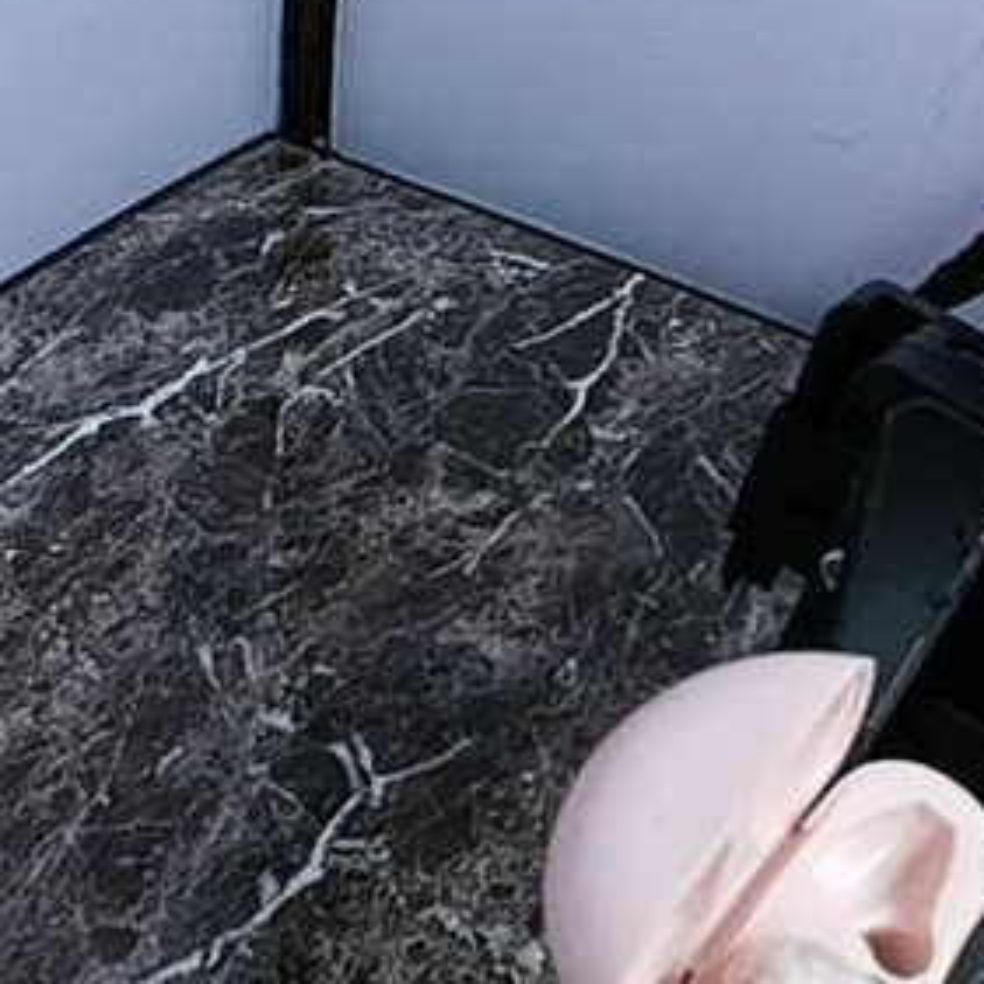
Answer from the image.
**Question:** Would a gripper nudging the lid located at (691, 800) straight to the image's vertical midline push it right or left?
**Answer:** left

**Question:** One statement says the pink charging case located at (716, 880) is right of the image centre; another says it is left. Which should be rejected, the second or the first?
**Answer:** the second

